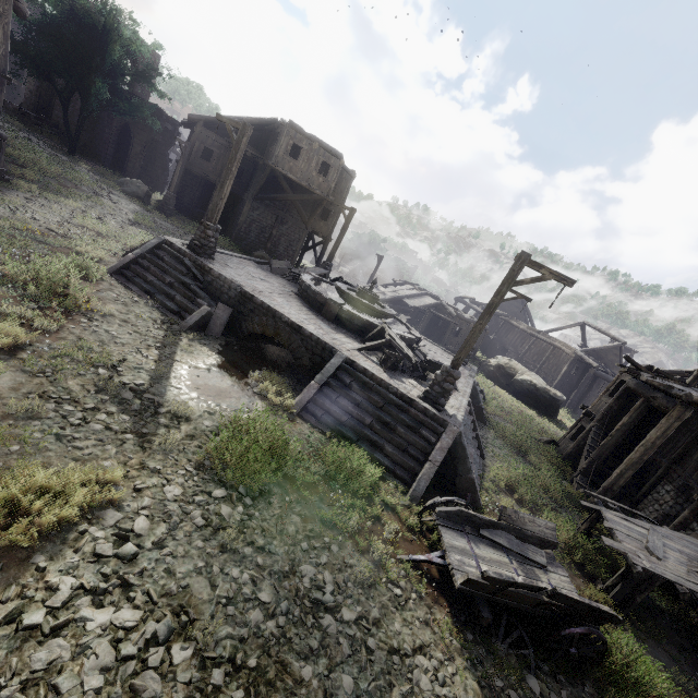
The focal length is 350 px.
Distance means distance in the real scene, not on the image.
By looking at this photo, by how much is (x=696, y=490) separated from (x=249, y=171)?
31745 millimetres

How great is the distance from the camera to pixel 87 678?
10.4ft

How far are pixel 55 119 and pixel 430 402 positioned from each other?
1589 inches

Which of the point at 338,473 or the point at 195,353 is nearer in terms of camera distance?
the point at 338,473

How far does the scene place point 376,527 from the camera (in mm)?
6812

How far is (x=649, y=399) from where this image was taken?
521 inches

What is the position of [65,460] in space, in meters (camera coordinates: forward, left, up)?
(4.99, 4.05, -1.60)

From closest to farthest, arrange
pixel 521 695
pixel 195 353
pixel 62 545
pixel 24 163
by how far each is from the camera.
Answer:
pixel 62 545
pixel 521 695
pixel 195 353
pixel 24 163

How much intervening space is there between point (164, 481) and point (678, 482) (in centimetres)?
1597

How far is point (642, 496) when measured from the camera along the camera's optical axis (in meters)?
13.8

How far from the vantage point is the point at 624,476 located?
39.5 ft

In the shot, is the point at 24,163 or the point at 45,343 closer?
the point at 45,343

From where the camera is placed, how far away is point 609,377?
31.9m

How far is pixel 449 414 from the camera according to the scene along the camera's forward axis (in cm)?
1019

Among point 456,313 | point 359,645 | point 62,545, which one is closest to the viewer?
point 62,545

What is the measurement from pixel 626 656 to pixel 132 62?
49.9m

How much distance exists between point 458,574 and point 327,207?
92.4 feet

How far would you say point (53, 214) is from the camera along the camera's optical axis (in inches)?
556

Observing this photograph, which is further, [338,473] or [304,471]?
[338,473]

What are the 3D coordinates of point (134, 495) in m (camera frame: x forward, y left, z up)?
(4.98, 3.06, -2.09)

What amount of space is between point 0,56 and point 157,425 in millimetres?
19079

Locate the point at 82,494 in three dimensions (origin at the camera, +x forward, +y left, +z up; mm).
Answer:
(4555, 3480, -1900)

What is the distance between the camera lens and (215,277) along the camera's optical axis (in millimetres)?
11773
